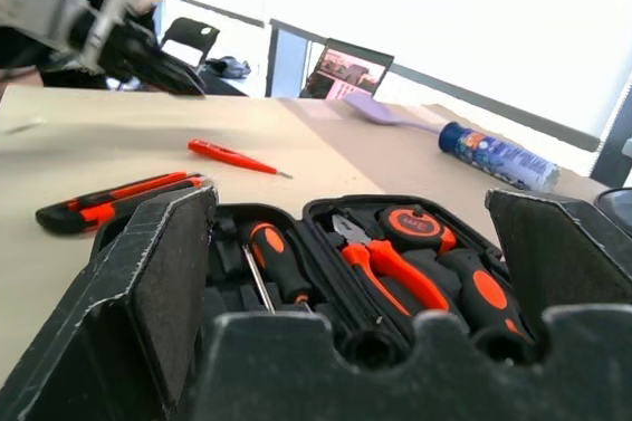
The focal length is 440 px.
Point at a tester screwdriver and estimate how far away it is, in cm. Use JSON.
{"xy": [274, 254], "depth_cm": 30.7}
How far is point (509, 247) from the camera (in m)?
0.096
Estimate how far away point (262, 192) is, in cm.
44.3
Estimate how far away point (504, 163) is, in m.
0.572
